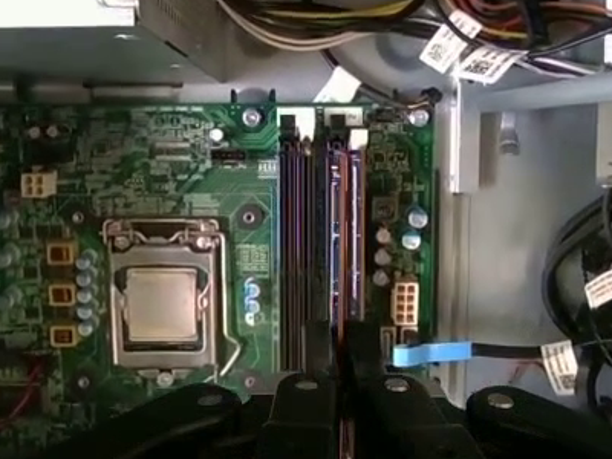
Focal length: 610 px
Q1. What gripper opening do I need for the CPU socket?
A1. It's about 5 centimetres across.

